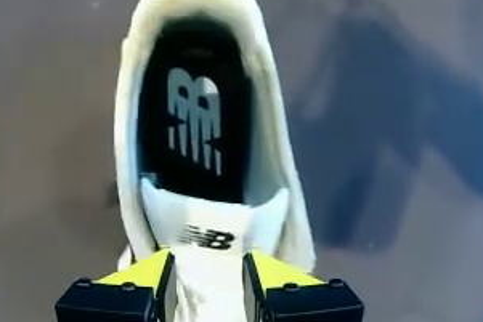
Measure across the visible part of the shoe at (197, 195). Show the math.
True size: about 7.3 cm
Edge pixels: (121, 212), (297, 175)
Size in pixels = sqrt((297 - 121)^2 + (212 - 175)^2) = 180 px
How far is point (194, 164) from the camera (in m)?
0.185
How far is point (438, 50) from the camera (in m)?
0.247
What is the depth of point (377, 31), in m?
0.239
